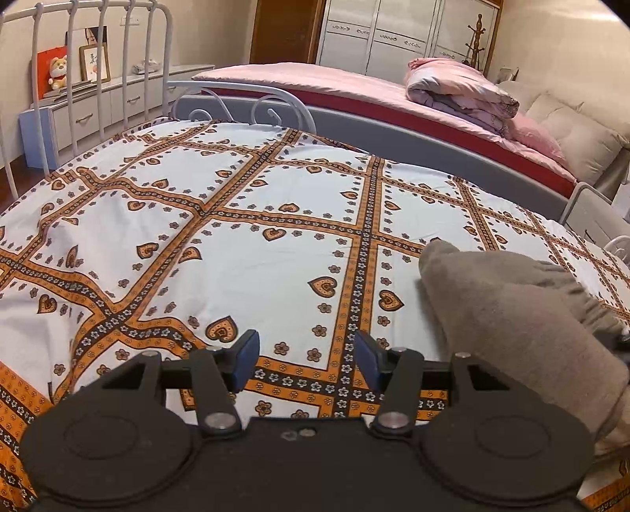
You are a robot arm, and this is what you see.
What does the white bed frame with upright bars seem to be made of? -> Painted metal
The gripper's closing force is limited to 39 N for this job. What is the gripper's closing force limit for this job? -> 39 N
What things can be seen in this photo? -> Two beds, a patterned sheet, a grey-brown cloth item, folded bedding, pillows, cabinets, a small plush toy and a black gripper.
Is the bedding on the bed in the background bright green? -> No, the bedding on the bed in the background is mainly pink.
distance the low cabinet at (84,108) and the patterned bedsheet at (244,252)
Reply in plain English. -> distance from the low cabinet at (84,108) to the patterned bedsheet at (244,252) is roughly 175.8 centimeters
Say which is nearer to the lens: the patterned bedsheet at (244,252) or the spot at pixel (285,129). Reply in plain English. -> Of the patterned bedsheet at (244,252) and the spot at pixel (285,129), the camera is closer to the patterned bedsheet at (244,252).
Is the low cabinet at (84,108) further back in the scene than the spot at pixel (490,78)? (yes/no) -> No
